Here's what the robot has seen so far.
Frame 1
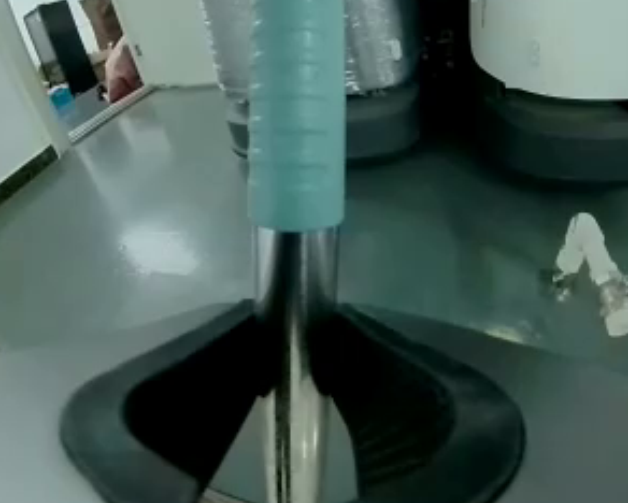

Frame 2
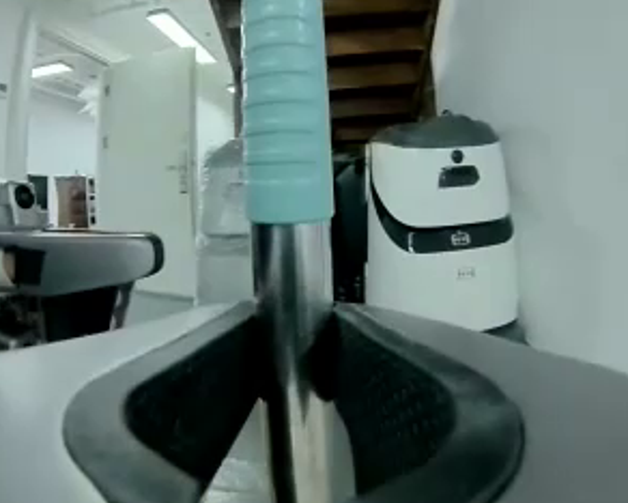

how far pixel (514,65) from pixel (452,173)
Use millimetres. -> 527 mm or so.
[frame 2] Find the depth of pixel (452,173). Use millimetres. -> Roughly 1118 mm from the viewpoint.
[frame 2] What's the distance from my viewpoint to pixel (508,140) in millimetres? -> About 1222 mm from the camera.
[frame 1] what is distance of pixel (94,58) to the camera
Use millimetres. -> Looks like 2928 mm.
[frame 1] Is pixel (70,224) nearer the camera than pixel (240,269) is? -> Nope.
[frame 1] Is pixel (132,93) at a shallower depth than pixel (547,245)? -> Nope.
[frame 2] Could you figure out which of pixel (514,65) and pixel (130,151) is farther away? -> pixel (130,151)
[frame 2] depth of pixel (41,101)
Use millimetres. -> Around 3320 mm.
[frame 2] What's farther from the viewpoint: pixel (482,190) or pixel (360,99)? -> Pixel (360,99) lies farther out.
